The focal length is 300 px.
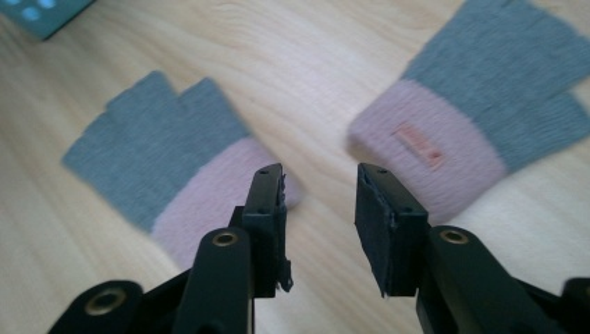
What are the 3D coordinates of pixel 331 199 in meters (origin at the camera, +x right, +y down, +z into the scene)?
(0.023, 0.020, 0.186)

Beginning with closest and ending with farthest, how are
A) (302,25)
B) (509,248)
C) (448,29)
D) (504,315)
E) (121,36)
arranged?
1. (504,315)
2. (509,248)
3. (448,29)
4. (302,25)
5. (121,36)

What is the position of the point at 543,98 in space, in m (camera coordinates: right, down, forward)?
(0.150, -0.041, 0.180)

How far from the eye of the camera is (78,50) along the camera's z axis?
25.0 centimetres

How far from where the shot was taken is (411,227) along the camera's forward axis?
72 millimetres

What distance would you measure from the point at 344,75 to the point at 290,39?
52 mm

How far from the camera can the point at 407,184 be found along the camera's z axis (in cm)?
16.9

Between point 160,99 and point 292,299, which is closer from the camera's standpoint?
point 292,299

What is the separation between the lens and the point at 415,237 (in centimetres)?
7.3

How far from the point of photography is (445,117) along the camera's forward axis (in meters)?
0.178

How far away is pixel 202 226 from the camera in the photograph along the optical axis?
17.7 cm

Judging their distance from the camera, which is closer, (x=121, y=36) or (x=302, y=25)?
(x=302, y=25)

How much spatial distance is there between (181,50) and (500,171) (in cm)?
23.6

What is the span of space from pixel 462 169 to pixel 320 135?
8.6 cm

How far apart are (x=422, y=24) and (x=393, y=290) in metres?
0.203

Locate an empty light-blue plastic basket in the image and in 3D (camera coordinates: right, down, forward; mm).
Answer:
(42, 14), at (-205, -124, 244)

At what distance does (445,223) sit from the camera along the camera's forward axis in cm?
17.3

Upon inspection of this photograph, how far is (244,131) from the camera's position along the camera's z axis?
0.641 feet
